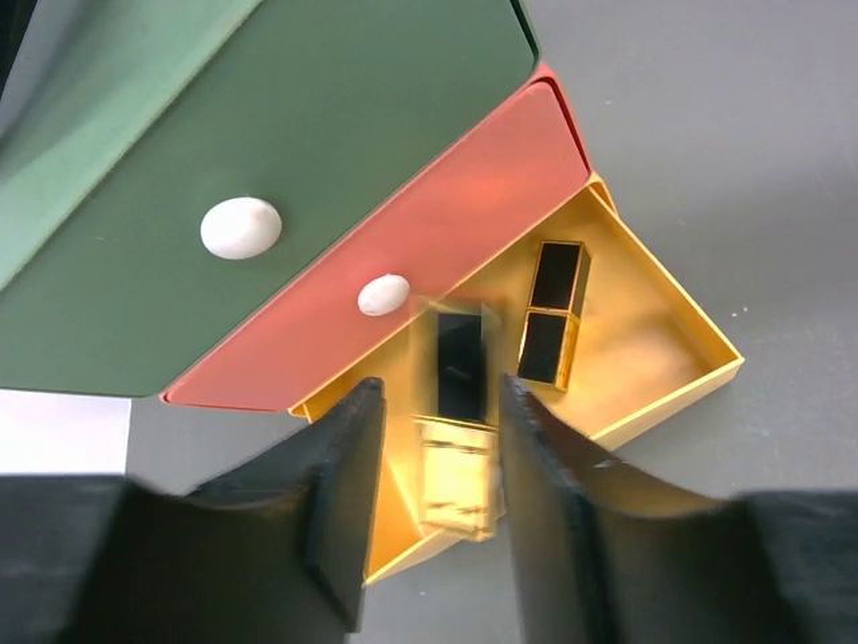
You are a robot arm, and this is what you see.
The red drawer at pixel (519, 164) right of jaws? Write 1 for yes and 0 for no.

1

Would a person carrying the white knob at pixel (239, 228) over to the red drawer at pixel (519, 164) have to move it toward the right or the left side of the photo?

right

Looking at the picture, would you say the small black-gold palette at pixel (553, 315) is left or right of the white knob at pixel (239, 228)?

right

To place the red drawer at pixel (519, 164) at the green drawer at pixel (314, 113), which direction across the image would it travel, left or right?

left

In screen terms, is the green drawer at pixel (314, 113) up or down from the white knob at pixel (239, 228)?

up

